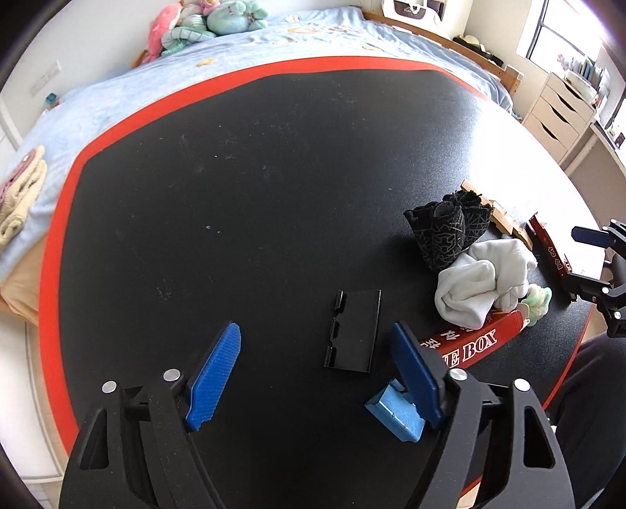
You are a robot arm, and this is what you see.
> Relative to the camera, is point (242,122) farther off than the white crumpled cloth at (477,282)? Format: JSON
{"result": true}
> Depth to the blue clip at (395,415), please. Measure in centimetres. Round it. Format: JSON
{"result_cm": 9}
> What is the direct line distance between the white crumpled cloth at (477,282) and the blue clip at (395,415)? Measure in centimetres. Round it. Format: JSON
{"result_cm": 8}
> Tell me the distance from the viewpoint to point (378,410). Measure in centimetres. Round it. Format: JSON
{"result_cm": 10}
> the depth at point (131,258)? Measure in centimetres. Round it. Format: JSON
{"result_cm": 13}
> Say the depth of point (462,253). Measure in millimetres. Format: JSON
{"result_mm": 123}
